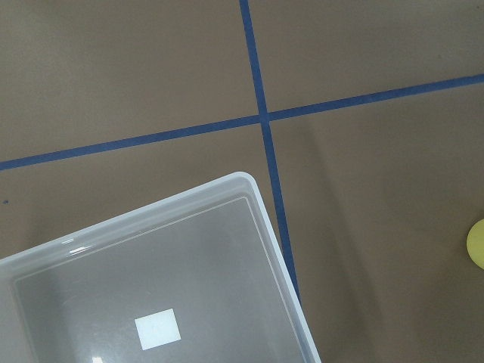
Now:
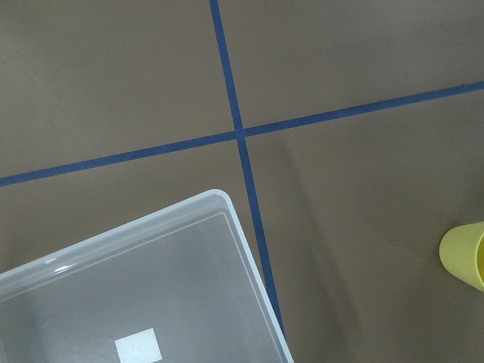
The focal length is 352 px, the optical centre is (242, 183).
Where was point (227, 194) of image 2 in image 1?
[252, 177]
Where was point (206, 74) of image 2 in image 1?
[231, 56]
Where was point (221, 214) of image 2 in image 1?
[243, 198]
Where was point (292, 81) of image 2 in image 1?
[318, 65]
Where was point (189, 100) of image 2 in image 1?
[213, 82]
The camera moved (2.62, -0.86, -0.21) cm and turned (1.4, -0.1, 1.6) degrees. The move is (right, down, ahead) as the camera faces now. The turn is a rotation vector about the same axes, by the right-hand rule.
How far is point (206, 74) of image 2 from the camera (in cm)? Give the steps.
In image 1: (231, 56)
Lens distortion: small
Without the rotation = (231, 56) rotated by (-1.4, 0.1, -1.6) degrees = (228, 66)
Shift in x = 228 - 206 = 22 px
Pixels from centre = 228 - 242 = -14 px
Depth = (focal length * move right - pixels from centre * move ahead) / shift = (352 * 2.62 - (-14) * (-0.21)) / 22 = (922.24 - 2.94) / 22 = 919.3 / 22 = 41.8 cm
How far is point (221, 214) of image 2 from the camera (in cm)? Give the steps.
In image 1: (243, 198)
Lens distortion: small
Without the rotation = (243, 198) rotated by (-1.4, 0.1, -1.6) degrees = (244, 207)
Shift in x = 244 - 221 = 23 px
Pixels from centre = 244 - 242 = 2 px
Depth = (focal length * move right - pixels from centre * move ahead) / shift = (352 * 2.62 - 2 * (-0.21)) / 23 = (922.24 - (-0.42)) / 23 = 922.66 / 23 = 40.1 cm
